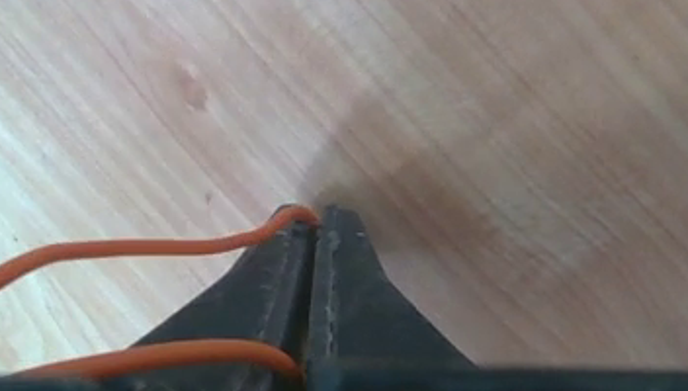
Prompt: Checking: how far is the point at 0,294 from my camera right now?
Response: 0.193 metres

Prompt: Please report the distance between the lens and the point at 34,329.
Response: 0.193 metres

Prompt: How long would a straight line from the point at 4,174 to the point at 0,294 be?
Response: 0.031 metres

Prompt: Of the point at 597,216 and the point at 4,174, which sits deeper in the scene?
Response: The point at 4,174

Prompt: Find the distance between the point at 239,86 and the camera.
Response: 0.149 metres

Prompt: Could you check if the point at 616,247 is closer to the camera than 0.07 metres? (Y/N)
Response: N

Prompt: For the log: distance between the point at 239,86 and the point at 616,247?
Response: 0.069 metres

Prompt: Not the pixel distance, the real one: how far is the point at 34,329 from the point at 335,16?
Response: 0.107 metres

